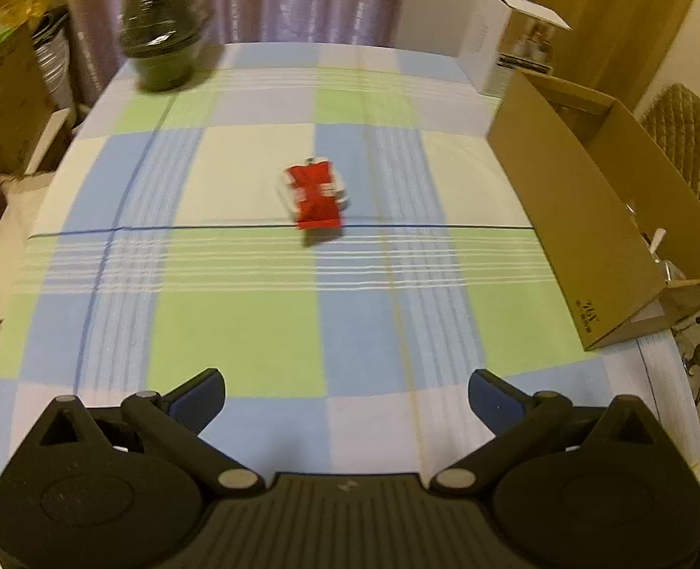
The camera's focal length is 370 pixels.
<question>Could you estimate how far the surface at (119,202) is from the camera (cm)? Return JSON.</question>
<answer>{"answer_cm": 35.6}</answer>
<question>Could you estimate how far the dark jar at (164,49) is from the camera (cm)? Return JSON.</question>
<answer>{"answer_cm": 39.6}</answer>
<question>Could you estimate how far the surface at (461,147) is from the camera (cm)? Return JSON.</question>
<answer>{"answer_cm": 47.6}</answer>
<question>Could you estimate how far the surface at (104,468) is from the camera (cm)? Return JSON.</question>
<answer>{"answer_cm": 5.4}</answer>
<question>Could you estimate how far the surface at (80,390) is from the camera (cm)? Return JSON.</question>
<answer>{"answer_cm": 24.9}</answer>
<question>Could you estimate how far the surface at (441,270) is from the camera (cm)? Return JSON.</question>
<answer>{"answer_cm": 36.3}</answer>
